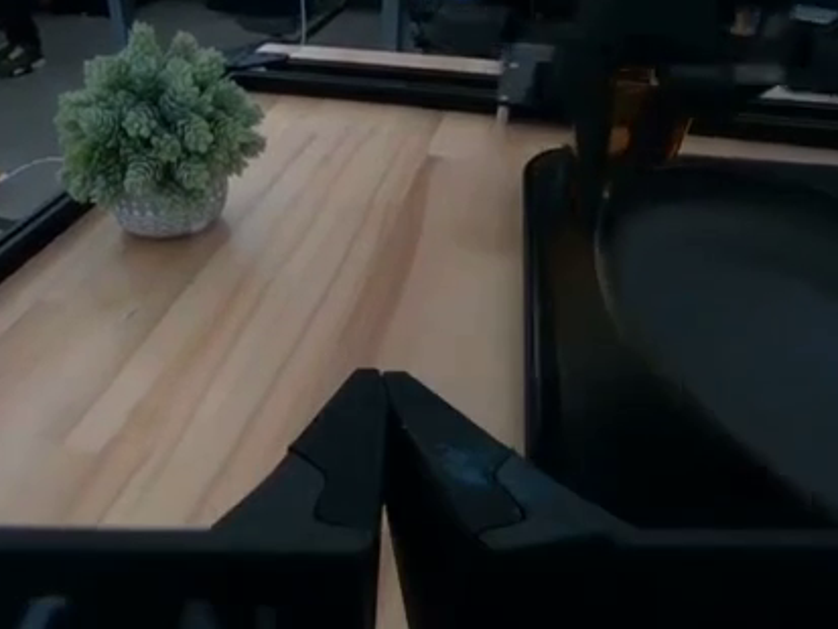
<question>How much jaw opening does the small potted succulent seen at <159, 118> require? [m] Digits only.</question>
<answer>0.111</answer>
